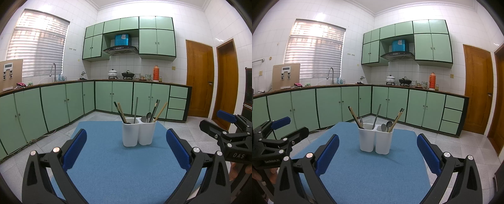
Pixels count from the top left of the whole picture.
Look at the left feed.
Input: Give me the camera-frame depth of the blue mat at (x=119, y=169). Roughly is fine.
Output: 28 cm
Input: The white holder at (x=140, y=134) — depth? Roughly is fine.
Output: 41 cm
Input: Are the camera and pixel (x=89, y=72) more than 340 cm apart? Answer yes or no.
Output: No
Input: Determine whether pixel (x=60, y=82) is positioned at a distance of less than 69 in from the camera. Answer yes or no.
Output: Yes
